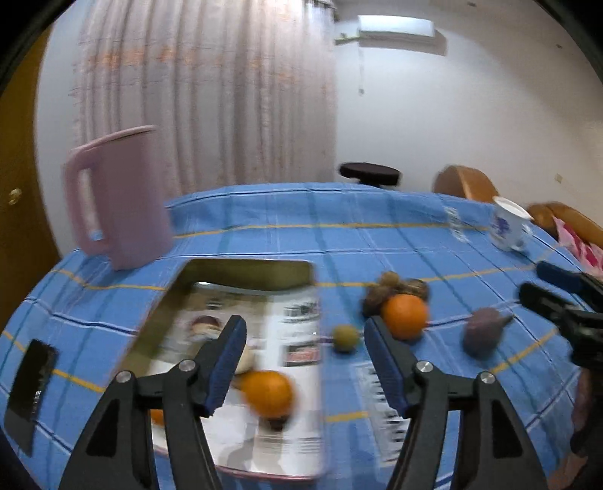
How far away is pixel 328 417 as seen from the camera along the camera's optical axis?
0.143 m

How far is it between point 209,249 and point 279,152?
149.2 centimetres

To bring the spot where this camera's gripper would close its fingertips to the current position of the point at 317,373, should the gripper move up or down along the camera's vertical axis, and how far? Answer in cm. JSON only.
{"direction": "down", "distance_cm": 6.0}

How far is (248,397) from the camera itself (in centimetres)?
13.2

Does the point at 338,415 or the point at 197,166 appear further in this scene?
the point at 197,166

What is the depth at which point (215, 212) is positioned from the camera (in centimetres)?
40.9

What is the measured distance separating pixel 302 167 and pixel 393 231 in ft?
5.912

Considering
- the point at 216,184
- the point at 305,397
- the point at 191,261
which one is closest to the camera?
the point at 305,397

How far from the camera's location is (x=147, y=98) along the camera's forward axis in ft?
2.105

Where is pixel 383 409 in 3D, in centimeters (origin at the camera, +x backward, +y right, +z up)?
(-14.5, 6.2, -11.7)

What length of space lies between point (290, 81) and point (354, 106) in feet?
3.381

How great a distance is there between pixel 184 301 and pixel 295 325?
130 millimetres

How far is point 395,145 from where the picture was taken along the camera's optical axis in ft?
7.240

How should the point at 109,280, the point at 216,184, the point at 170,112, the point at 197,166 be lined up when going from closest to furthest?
the point at 109,280 → the point at 170,112 → the point at 197,166 → the point at 216,184

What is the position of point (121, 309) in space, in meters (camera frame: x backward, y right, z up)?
(-0.218, -0.226, -0.061)

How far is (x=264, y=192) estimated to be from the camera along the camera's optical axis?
1.401ft

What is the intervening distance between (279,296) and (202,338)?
0.344 ft

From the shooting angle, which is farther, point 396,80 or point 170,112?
point 396,80

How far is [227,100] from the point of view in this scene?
102.8 centimetres

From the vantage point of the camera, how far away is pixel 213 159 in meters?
1.115

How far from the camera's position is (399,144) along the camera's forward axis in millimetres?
2185

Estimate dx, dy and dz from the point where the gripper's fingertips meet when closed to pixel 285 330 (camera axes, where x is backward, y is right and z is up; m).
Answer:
(-0.085, -0.018, -0.034)

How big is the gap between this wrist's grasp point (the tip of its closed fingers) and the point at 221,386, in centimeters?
6.4

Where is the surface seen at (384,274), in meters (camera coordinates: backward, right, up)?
(-0.269, 0.099, -0.018)

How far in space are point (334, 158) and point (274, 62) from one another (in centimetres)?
144.8

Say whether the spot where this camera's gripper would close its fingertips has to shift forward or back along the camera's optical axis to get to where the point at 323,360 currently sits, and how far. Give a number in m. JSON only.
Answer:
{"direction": "forward", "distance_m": 0.060}
